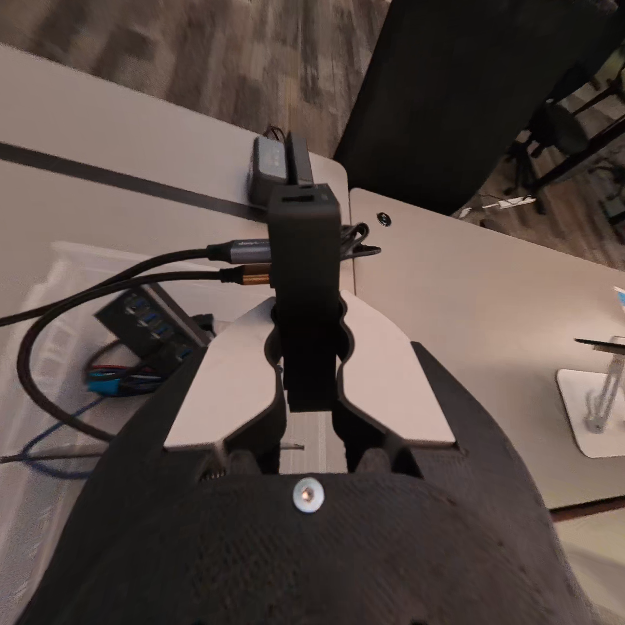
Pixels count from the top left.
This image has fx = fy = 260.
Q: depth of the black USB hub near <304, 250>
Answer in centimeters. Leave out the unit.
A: 9.1
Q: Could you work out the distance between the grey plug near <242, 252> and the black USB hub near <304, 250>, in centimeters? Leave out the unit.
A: 3.6
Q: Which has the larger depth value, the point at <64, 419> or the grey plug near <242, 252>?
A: point at <64, 419>
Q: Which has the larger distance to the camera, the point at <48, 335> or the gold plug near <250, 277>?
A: point at <48, 335>
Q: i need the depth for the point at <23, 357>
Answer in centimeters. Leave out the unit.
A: 14.6
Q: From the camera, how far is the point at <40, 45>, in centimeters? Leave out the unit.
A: 116.1
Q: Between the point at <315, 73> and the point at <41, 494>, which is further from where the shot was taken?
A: point at <315, 73>
